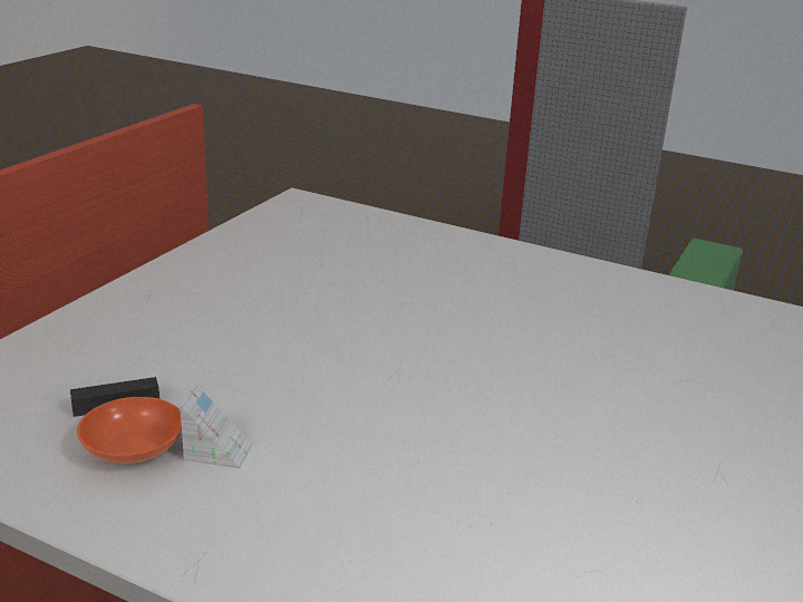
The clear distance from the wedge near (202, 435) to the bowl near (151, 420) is 0.6 cm.
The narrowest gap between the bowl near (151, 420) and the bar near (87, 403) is 2.3 cm.
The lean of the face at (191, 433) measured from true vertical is 0°.
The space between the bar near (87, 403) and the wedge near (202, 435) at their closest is 8.6 cm.
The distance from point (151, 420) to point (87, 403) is 7.9 cm.
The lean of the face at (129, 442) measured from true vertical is 90°.
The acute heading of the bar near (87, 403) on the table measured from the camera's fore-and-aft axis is 68°.
